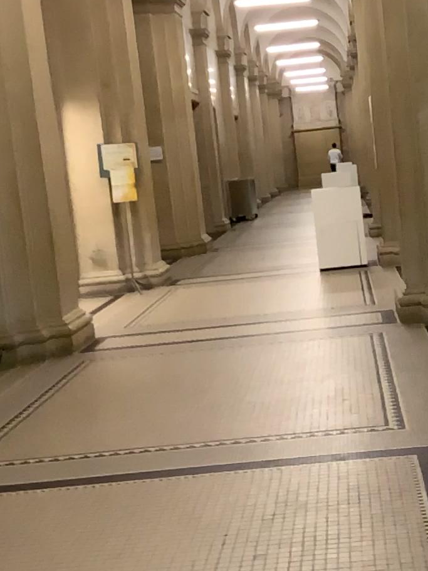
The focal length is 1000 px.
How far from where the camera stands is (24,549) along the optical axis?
13.6 ft

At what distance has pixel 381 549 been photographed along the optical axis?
11.9 feet

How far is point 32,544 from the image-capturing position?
418 centimetres

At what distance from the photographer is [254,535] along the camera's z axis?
3.93 metres
